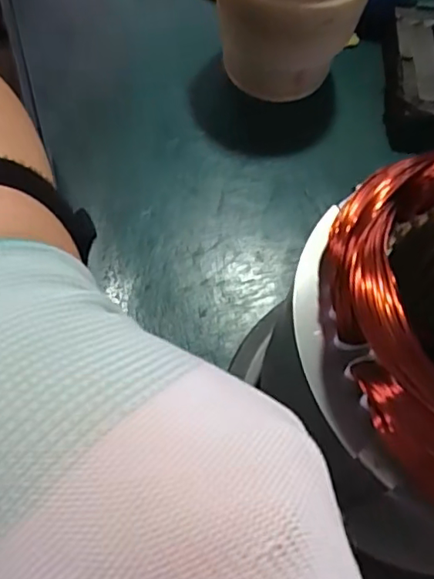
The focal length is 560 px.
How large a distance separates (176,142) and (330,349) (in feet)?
0.89

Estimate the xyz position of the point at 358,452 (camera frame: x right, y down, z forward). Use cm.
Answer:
(4.7, 5.4, 20.0)

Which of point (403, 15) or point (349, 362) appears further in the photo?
point (403, 15)

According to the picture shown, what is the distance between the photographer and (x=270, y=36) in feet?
1.27

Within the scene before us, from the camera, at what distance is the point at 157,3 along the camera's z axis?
1.778 ft

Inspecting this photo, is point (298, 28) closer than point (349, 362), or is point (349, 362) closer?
point (349, 362)

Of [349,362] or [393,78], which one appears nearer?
[349,362]

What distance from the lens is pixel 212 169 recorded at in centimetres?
43.6

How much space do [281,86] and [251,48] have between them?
4.5cm

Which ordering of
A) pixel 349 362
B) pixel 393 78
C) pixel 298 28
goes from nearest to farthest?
pixel 349 362 < pixel 298 28 < pixel 393 78

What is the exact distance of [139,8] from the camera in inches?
21.49

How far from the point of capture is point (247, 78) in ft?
1.48

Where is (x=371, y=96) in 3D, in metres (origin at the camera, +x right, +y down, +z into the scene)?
(0.123, -0.155, 0.450)

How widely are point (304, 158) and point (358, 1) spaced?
11.5 centimetres

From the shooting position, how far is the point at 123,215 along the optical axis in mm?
411

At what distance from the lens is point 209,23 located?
0.56 metres

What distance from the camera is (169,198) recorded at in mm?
422

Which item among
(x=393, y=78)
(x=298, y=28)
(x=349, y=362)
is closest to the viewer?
(x=349, y=362)

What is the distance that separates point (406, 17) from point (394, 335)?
0.38 metres

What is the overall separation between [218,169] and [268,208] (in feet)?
0.17

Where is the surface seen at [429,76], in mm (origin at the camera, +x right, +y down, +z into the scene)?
(163, -165, 436)

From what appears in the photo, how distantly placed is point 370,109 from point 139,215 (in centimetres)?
20.0

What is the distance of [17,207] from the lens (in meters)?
0.19
